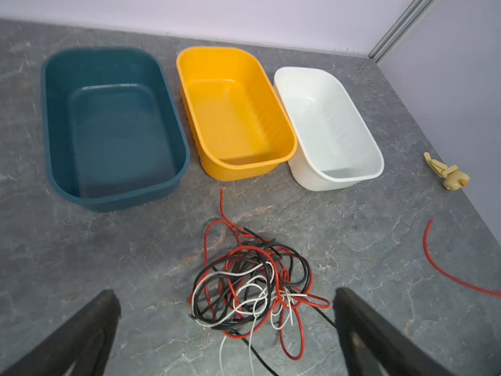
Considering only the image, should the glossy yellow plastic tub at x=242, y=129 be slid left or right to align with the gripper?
left
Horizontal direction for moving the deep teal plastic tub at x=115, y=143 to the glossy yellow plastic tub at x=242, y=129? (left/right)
right
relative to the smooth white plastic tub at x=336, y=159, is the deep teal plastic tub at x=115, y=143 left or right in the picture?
left
